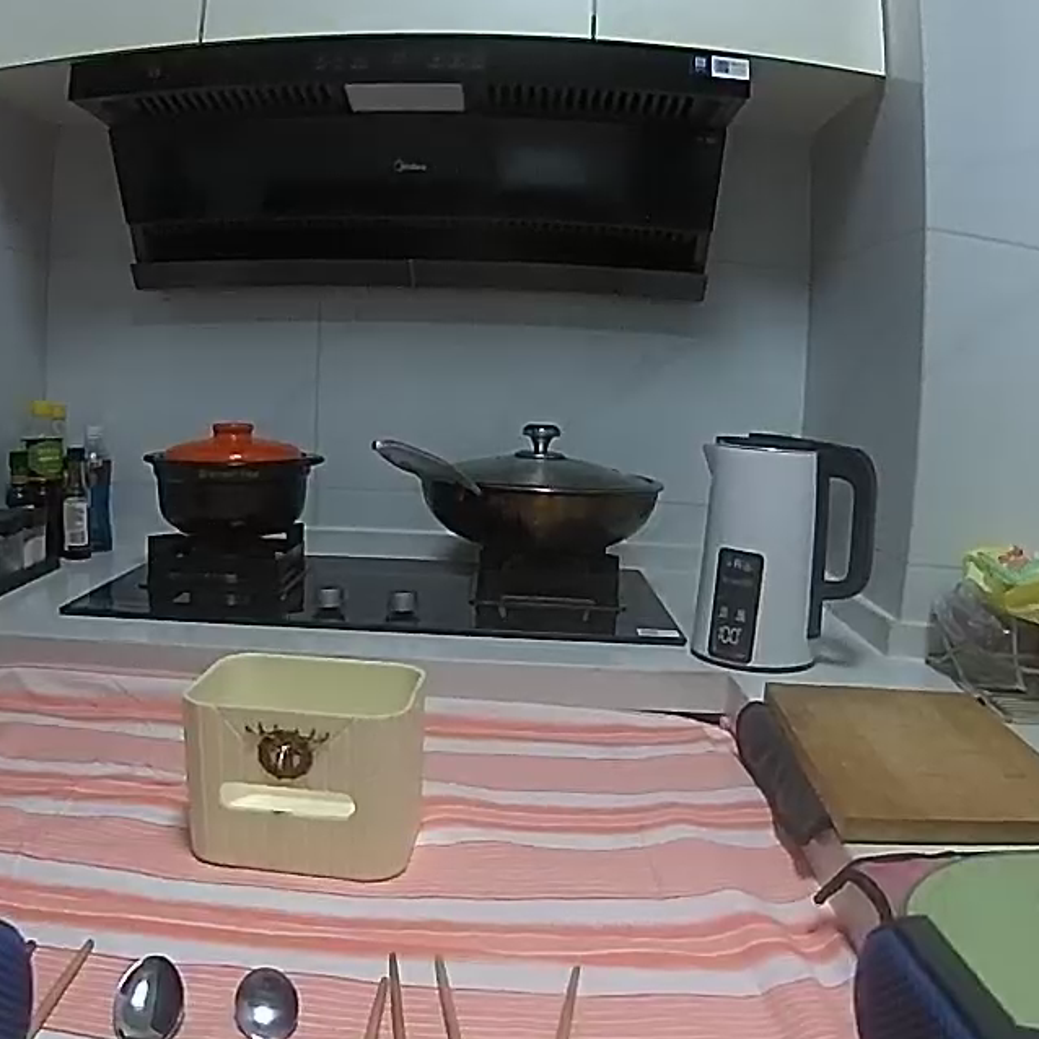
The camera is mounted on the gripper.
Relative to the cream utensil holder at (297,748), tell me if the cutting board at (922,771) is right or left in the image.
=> right
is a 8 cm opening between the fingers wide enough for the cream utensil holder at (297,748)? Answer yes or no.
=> no
